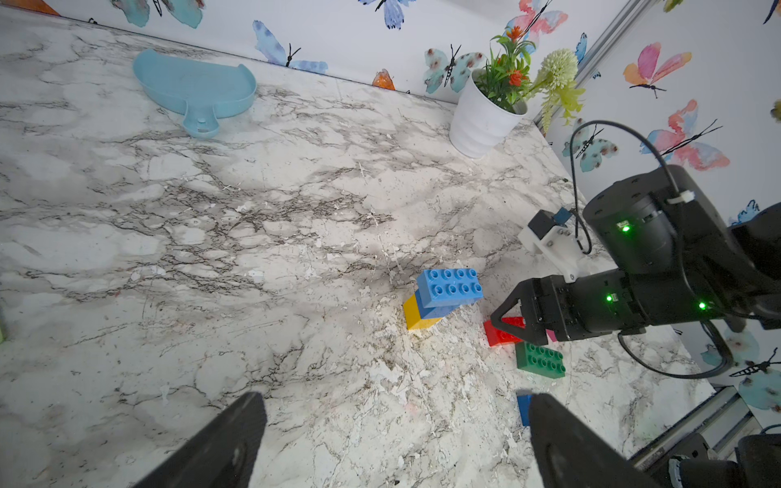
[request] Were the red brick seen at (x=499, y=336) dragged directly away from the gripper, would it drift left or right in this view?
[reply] right
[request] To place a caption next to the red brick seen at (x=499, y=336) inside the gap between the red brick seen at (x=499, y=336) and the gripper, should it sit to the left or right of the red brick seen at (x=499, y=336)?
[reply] left
